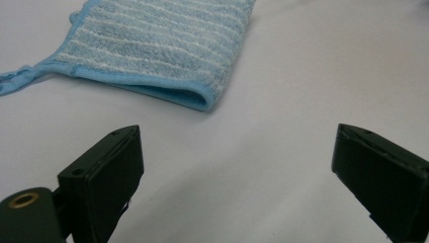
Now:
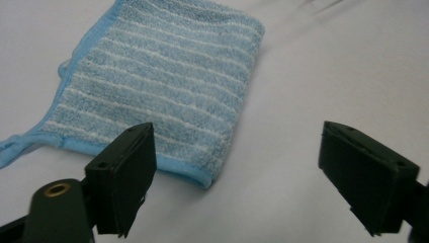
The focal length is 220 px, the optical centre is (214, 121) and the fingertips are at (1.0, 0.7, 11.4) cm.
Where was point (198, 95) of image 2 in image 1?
[200, 37]
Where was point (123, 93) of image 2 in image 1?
[133, 32]
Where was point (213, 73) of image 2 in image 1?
[213, 24]
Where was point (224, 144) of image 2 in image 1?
[223, 74]
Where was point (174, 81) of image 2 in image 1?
[178, 27]
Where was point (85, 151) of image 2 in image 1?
[95, 77]
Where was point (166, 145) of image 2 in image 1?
[172, 70]
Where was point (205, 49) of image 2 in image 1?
[205, 7]
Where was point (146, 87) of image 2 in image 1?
[153, 29]
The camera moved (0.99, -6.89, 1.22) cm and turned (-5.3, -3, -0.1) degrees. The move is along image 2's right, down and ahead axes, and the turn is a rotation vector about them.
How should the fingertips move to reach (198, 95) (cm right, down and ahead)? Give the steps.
In image 1: (200, 37)
Lens distortion: small
With the camera's turn undone = (200, 37) rotated by (5.3, 3, 0.1) degrees = (211, 13)
Disparity in y = 13 − 95 = -82 px
Pixels from centre = 13 − 121 = -108 px
Depth = (focal length × move down − pixels from centre × move ahead) / disparity = (220 × (-6.89) − (-108) × 1.22) / (-82) = (-1515.8 − (-131.76)) / (-82) = -1384.04 / (-82) = 16.9 cm
Right of the camera = (x − centre x) × depth / focal length = (198 − 214) × 16.9 / 220 = -1.2 cm
Down from the camera = (y − centre y) × depth / focal length = (95 − 121) × 16.9 / 220 = -2.0 cm
From the fingertips = (right, down, depth) − fingertips = (-1.2, -2.0, 16.9) − (1.0, 0.7, 11.4) = (-2.2, -2.7, 5.5) cm
Would closing now pinch that exact spot? no
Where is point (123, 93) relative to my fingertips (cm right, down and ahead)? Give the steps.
In image 1: (133, 32)
Lens distortion: small
With the camera's turn undone = (133, 32) rotated by (5.3, 3, 0.1) degrees = (143, 9)
Disparity in y = 9 − 93 = -84 px
Pixels from centre = 9 − 121 = -112 px
Depth = (focal length × move down − pixels from centre × move ahead) / disparity = (220 × (-6.89) − (-112) × 1.22) / (-84) = (-1515.8 − (-136.64)) / (-84) = -1379.16 / (-84) = 16.4 cm
Right of the camera = (x − centre x) × depth / focal length = (123 − 214) × 16.4 / 220 = -6.8 cm
Down from the camera = (y − centre y) × depth / focal length = (93 − 121) × 16.4 / 220 = -2.1 cm
From the fingertips = (right, down, depth) − fingertips = (-6.8, -2.1, 16.4) − (1.0, 0.7, 11.4) = (-7.8, -2.8, 5.0) cm
Would closing now pinch that exact spot? no
